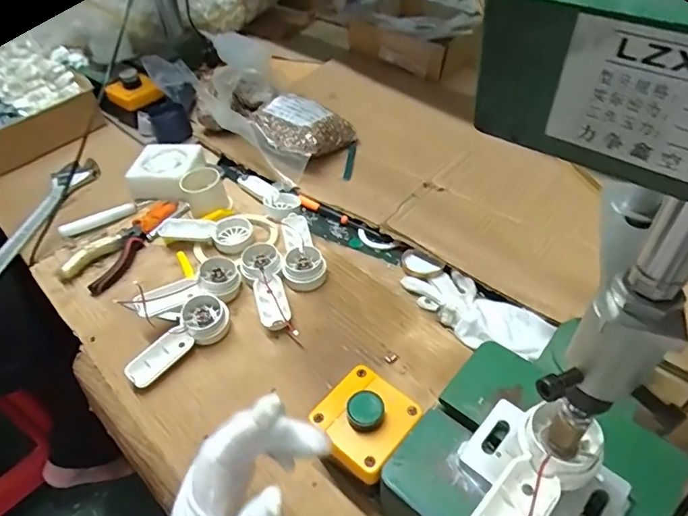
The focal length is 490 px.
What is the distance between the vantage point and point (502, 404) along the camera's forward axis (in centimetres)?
35.9

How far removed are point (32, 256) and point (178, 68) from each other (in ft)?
1.35

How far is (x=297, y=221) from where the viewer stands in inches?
23.41

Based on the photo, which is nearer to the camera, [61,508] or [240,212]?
[240,212]

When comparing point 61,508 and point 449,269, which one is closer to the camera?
point 449,269

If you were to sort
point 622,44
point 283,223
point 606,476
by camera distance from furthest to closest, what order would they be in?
1. point 283,223
2. point 606,476
3. point 622,44

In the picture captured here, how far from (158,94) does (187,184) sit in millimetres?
226

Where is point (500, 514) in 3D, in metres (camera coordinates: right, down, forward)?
(0.089, 0.146, 0.277)

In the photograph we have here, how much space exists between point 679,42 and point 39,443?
46.09 inches

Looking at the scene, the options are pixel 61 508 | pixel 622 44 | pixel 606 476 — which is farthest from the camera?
pixel 61 508

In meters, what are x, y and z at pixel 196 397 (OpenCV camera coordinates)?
(-0.140, 0.133, 0.462)

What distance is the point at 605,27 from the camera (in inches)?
4.07

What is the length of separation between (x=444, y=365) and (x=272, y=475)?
0.611 ft

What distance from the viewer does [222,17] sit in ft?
3.10

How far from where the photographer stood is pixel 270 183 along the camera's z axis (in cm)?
66.5

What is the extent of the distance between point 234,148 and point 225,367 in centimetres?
37.4

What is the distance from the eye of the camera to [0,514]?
0.97 meters

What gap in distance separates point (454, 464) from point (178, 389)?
270 millimetres

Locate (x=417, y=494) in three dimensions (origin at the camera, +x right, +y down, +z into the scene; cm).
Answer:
(5.0, 16.3, 33.4)

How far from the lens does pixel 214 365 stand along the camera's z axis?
48.9 cm

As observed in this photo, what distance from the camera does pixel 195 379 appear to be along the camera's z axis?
0.48 m

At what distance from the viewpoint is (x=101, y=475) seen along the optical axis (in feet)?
3.28

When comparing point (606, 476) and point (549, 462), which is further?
point (606, 476)
